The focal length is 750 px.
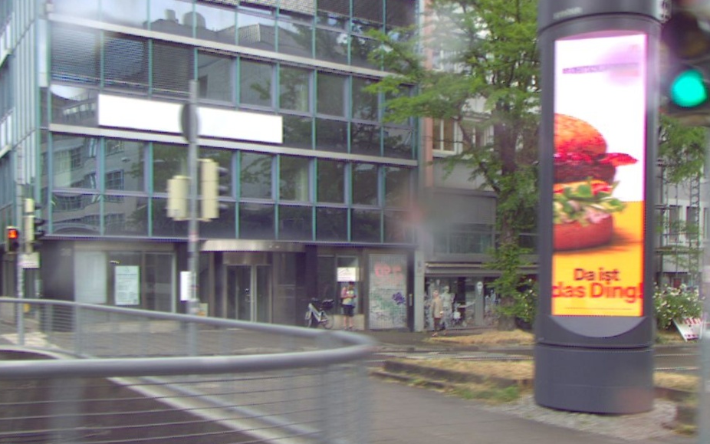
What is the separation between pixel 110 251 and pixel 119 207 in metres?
5.66

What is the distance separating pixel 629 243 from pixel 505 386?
2.57 m

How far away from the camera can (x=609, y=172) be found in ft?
31.5

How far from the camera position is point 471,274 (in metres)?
33.1

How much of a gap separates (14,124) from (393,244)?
14.3 m

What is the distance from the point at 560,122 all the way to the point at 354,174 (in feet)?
79.6

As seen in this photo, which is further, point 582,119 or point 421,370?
point 421,370

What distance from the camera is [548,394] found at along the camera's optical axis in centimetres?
950

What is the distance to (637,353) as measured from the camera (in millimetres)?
9349

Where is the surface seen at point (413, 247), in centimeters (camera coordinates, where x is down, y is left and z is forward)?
(100, -227, 3031)

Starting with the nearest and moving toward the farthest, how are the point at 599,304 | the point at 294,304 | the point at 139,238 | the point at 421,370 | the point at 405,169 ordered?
the point at 599,304 < the point at 421,370 < the point at 139,238 < the point at 294,304 < the point at 405,169

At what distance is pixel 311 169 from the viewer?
1070 inches

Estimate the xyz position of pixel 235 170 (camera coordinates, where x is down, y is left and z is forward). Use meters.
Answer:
(-1.65, 4.02, 25.38)

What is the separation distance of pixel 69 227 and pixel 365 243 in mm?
11427

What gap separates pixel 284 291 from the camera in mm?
27643

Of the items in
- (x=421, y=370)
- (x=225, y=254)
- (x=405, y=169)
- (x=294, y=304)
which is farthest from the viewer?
(x=405, y=169)

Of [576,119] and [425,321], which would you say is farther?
[425,321]

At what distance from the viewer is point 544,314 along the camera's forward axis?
9.62 metres

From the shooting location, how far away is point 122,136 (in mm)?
23694

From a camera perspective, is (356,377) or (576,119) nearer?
(356,377)

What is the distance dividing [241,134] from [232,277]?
4.76 m

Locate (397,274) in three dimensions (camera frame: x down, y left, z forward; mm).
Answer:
(1978, -1652, 29910)

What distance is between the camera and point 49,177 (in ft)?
71.6
